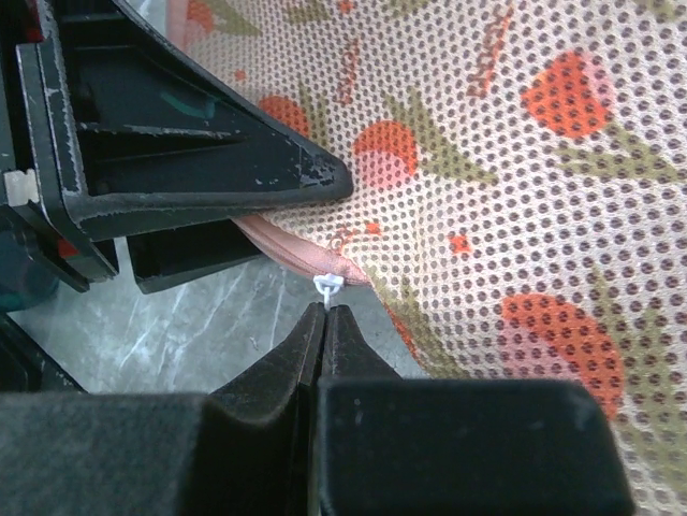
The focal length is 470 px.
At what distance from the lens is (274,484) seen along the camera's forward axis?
0.055 m

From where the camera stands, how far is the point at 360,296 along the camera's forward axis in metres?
0.189

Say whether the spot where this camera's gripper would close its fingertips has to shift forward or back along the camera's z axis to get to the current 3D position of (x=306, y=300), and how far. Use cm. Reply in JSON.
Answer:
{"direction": "forward", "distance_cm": 5.7}

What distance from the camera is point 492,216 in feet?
0.372

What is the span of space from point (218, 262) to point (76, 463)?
0.157 meters

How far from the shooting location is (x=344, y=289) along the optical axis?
19.4 centimetres

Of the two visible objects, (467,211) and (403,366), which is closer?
(467,211)

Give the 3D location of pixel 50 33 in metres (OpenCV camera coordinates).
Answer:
(-0.078, -0.059, 0.123)

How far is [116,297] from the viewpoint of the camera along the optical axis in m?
0.304

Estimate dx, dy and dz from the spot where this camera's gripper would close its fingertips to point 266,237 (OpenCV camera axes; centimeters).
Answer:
(-2.2, -2.5, 0.7)

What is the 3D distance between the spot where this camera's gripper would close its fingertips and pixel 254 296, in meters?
0.087

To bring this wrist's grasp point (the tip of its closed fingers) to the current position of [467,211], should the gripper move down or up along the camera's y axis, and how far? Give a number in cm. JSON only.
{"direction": "up", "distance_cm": 3.0}

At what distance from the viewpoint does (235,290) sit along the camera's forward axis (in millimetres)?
235

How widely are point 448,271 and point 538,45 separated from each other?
0.192ft

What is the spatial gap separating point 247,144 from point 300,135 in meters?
0.017

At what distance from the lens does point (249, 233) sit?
0.161 meters

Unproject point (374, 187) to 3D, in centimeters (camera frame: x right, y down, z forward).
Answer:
(0.9, -2.1, 13.9)

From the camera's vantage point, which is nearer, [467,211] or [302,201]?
[467,211]

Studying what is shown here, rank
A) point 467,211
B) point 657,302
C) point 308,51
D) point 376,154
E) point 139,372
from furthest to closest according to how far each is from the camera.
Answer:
1. point 139,372
2. point 308,51
3. point 376,154
4. point 467,211
5. point 657,302

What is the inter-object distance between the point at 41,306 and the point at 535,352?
15.34 inches

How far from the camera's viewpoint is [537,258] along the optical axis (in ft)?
0.352

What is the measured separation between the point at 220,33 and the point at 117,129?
0.265 feet

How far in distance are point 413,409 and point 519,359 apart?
8.5cm

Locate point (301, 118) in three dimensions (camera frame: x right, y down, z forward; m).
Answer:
(-0.015, -0.048, 0.162)

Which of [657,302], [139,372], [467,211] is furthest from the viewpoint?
[139,372]

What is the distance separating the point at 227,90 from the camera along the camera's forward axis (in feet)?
0.478

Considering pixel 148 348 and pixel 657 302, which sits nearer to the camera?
pixel 657 302
